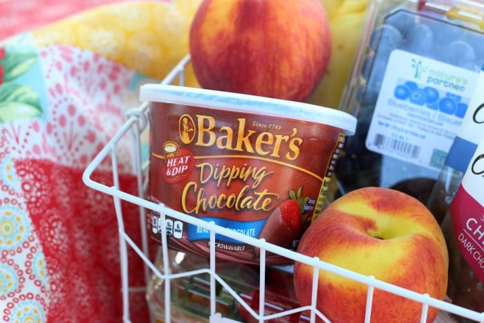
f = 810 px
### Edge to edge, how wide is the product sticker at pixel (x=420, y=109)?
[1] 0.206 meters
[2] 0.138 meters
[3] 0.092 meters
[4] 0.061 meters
4

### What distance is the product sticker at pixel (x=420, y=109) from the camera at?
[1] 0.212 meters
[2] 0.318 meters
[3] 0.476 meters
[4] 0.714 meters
3

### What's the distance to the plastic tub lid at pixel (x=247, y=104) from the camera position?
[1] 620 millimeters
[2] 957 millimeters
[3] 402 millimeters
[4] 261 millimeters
3

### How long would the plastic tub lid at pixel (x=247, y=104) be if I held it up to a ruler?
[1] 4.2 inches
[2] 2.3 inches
1

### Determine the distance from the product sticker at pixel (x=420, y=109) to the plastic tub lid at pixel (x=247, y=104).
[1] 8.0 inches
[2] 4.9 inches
2

